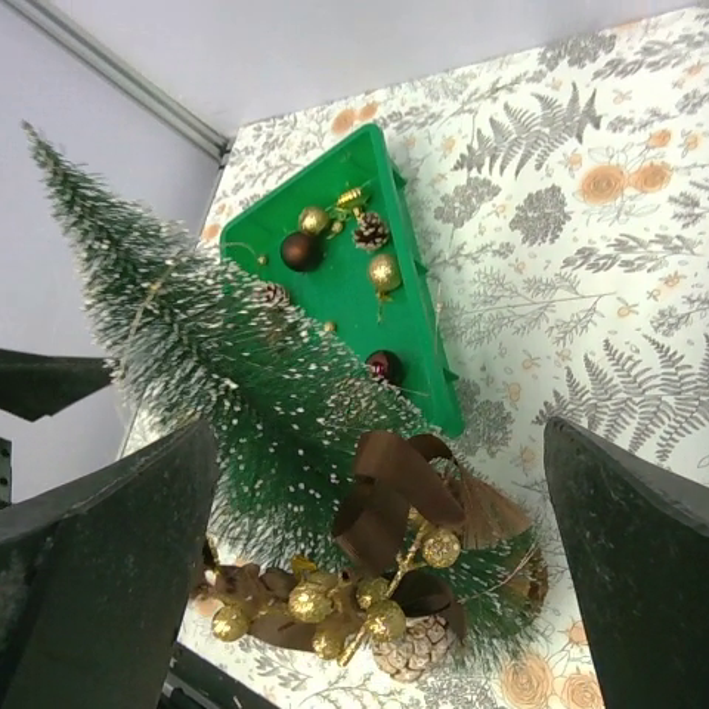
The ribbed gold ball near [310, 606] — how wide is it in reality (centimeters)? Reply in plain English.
Measured across, the ribbed gold ball near [310, 606] comes to 1.4 centimeters.
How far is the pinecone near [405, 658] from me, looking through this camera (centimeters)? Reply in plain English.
From where the picture was taken, the pinecone near [405, 658] is about 23.3 centimeters away.
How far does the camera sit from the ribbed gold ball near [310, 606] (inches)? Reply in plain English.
Relative to the camera, the ribbed gold ball near [310, 606] sits at a depth of 7.2 inches.
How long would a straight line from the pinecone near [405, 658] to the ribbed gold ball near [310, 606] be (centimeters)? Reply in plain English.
The distance from the pinecone near [405, 658] to the ribbed gold ball near [310, 606] is 7.2 centimeters.
